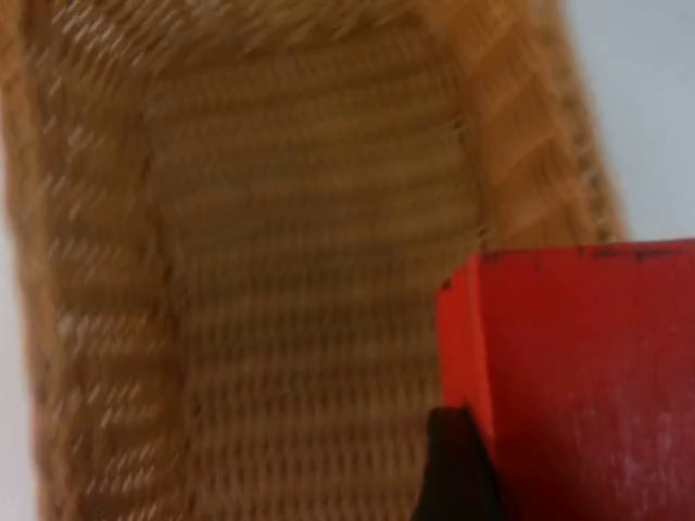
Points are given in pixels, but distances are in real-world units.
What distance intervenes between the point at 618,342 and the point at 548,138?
15.2 cm

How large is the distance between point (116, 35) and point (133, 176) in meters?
0.058

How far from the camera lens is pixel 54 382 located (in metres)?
0.215

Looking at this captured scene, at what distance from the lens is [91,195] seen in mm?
241

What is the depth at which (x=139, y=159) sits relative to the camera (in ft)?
0.890

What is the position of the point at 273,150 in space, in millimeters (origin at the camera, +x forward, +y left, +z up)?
(283, 33, 52)

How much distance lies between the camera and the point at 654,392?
94 millimetres

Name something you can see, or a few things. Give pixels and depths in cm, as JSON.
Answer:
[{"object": "red cube", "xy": [588, 379], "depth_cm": 9.5}]

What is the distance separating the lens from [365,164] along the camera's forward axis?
0.279 m

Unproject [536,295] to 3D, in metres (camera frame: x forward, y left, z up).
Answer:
(0.097, -0.027, -0.003)

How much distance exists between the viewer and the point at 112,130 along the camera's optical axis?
25.9 centimetres

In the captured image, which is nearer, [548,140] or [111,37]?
[548,140]

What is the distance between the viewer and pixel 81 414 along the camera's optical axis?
0.215 meters

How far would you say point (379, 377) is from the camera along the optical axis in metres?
0.263

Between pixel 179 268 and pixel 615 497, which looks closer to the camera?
pixel 615 497

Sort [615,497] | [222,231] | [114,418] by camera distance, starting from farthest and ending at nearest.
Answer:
1. [222,231]
2. [114,418]
3. [615,497]

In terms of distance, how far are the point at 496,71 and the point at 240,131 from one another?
0.108 meters

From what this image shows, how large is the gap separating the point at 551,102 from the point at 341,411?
138mm
